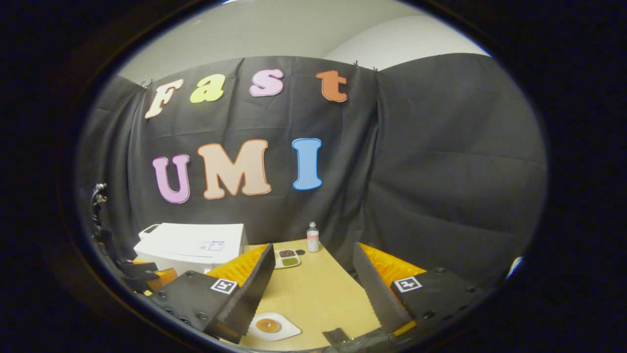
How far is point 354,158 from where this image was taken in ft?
2.97

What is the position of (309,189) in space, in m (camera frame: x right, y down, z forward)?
(-0.024, 0.060, 0.865)

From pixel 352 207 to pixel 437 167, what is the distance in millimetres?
574

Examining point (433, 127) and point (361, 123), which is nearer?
point (433, 127)

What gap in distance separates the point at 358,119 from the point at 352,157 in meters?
0.28

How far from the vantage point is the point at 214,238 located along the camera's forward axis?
0.44 m

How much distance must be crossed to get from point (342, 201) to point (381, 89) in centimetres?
93.6

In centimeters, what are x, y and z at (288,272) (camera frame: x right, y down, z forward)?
(-11.3, 46.9, 57.7)

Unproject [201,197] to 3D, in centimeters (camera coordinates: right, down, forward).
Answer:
(-60.1, 11.1, 66.8)

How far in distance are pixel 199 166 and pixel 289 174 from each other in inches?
19.74

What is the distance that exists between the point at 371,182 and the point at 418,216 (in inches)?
15.16

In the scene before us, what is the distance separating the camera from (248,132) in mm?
725

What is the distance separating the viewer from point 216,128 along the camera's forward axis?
66.1 centimetres

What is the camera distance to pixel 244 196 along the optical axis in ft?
2.47

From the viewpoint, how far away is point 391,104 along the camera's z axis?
31.43 inches

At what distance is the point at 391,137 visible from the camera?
804mm

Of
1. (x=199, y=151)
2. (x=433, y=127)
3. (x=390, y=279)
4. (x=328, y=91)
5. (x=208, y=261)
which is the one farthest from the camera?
(x=328, y=91)

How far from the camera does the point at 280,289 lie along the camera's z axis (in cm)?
46.3

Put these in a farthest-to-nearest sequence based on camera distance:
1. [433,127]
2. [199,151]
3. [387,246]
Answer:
[387,246] > [199,151] > [433,127]

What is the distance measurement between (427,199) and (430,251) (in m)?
0.29

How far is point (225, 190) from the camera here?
716 mm

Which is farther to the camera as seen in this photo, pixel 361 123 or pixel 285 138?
pixel 361 123

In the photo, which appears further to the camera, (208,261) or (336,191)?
(336,191)
